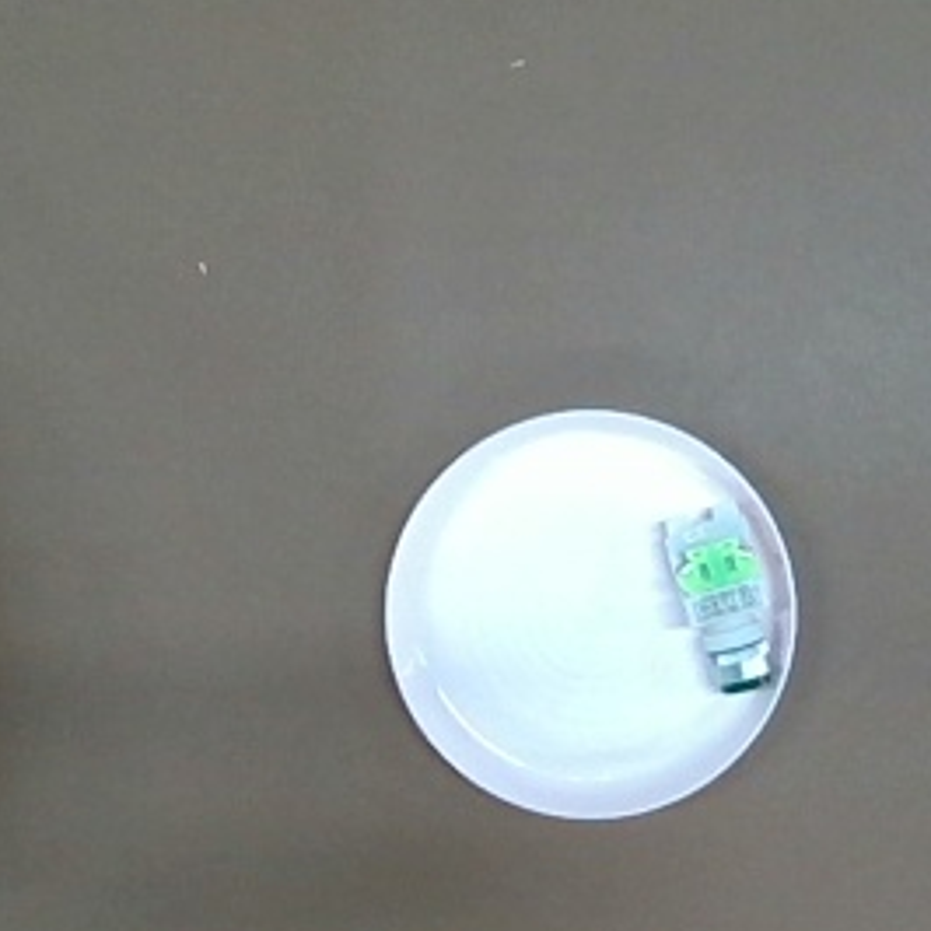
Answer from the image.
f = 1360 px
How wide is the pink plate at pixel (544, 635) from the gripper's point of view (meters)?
Approx. 0.184 m.
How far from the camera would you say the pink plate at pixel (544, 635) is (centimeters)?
Approx. 61.9 cm.
